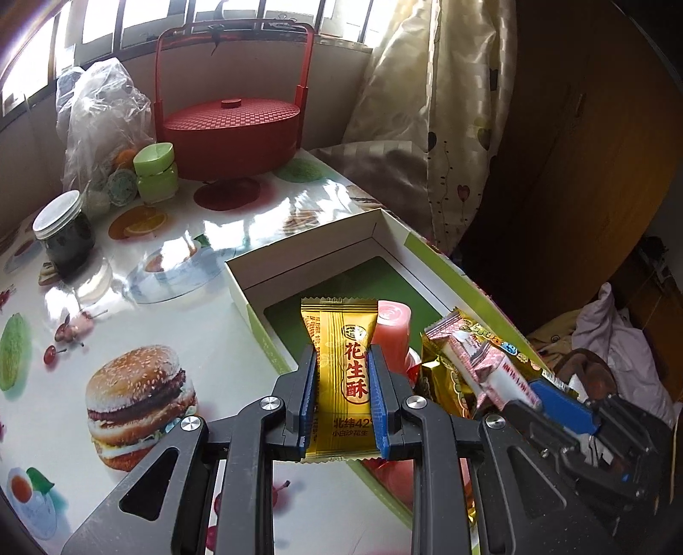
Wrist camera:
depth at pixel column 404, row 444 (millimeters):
66
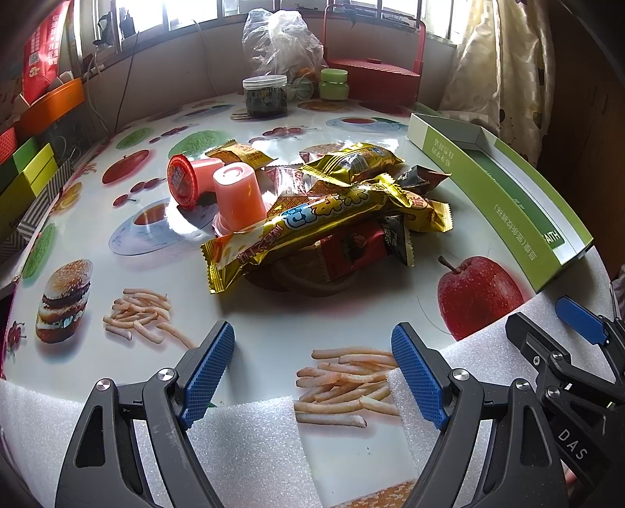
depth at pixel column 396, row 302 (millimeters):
132
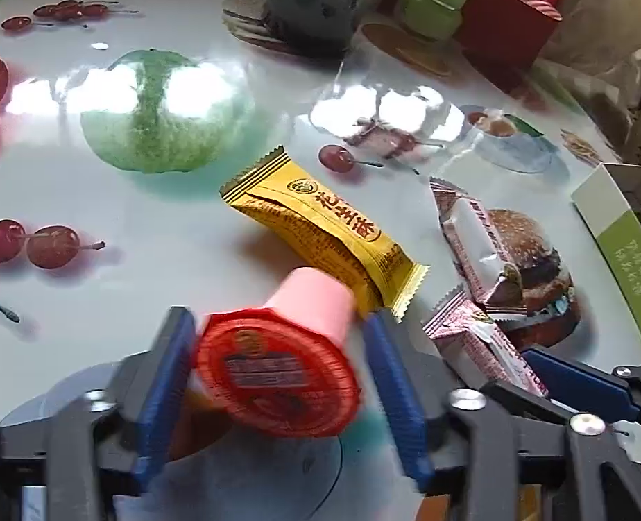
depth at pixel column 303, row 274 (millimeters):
128
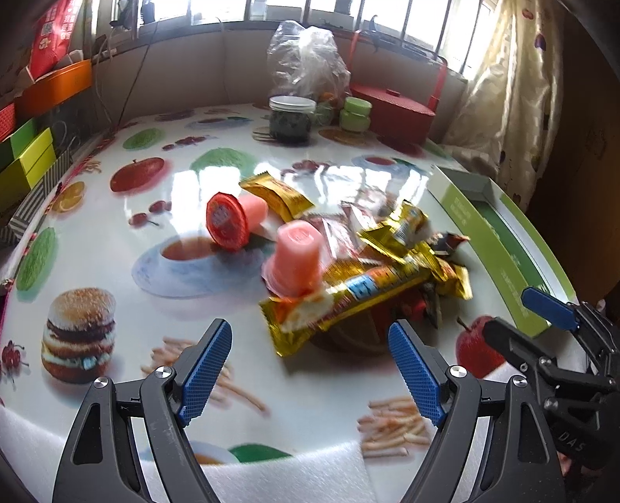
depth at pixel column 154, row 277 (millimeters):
157
